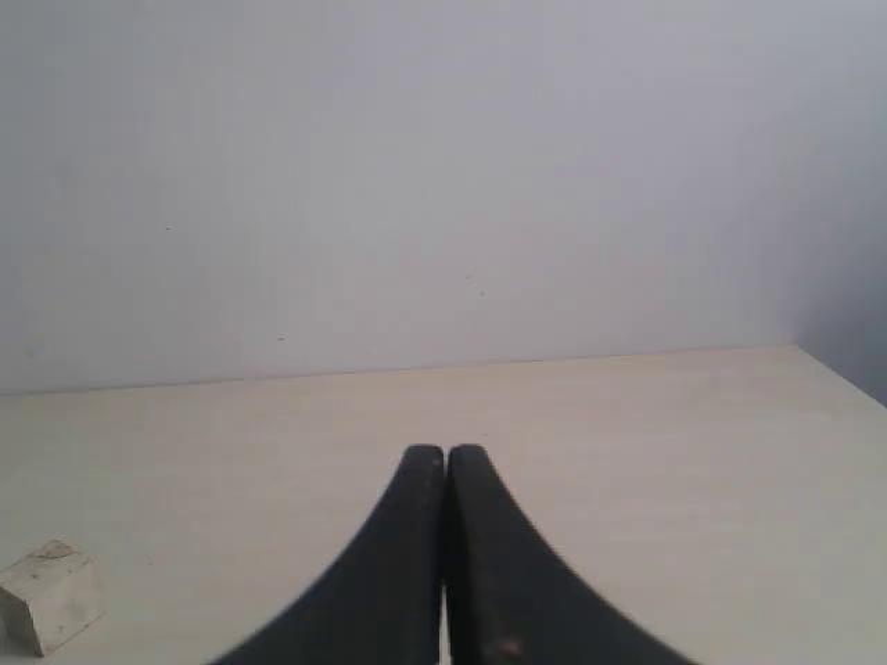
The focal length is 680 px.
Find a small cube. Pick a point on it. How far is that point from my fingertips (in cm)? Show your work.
Where the fingertips would meet: pixel (438, 486), depth ≈ 12.0 cm
Small cube: pixel (50, 592), depth ≈ 37.5 cm
Forward = object depth − fingertip depth = 37.5 − 12.0 = 25.5 cm
Right of the fingertips ≈ -21.2 cm
Down from the fingertips ≈ 12.4 cm
Straight-line distance = √(forward² + right² + down²) = √(25.5² + (-21.2)² + 12.4²) = 35.4 cm
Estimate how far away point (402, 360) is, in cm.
70.5
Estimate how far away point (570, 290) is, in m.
0.687
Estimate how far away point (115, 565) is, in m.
0.444
